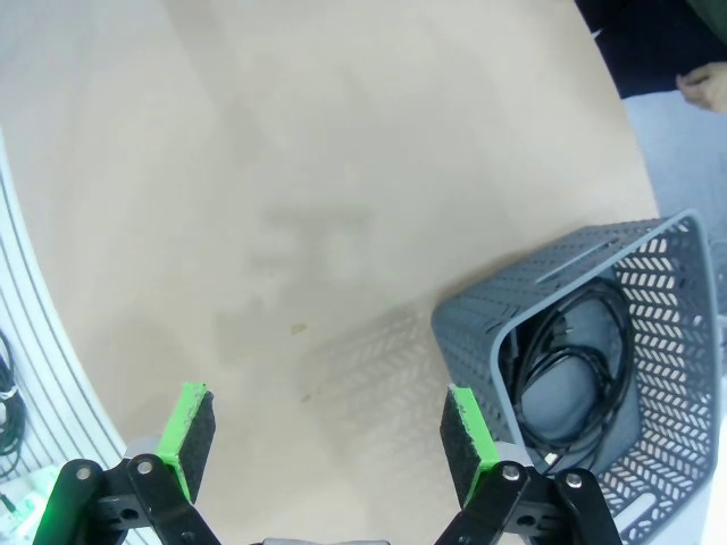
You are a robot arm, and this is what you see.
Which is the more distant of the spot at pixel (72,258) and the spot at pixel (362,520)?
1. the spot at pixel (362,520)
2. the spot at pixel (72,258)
1

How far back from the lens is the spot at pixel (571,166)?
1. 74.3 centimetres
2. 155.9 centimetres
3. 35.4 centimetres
3

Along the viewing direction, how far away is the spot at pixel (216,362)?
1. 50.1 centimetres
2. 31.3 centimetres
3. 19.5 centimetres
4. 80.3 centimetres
2

